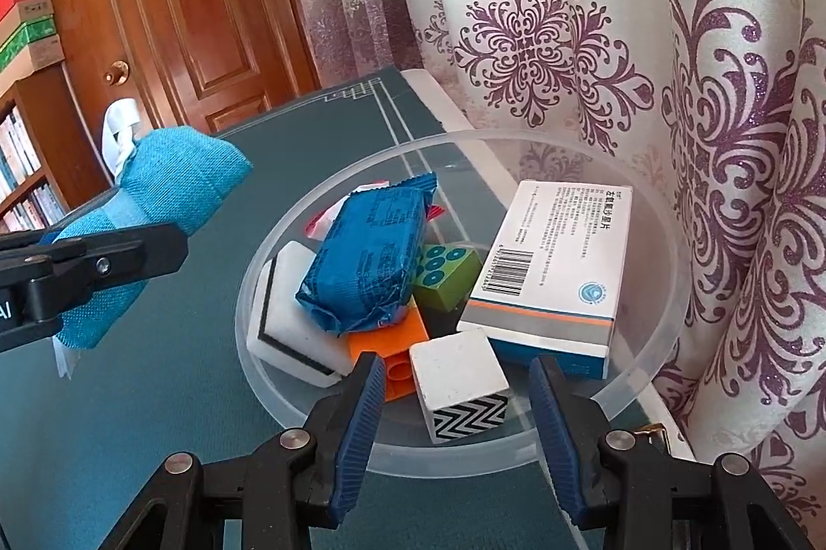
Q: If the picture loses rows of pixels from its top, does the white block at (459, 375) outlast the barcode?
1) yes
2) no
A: 1)
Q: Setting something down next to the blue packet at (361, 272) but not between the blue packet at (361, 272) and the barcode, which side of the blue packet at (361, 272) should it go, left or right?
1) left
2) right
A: 1)
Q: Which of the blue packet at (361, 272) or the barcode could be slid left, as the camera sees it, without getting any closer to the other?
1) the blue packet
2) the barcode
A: 1)
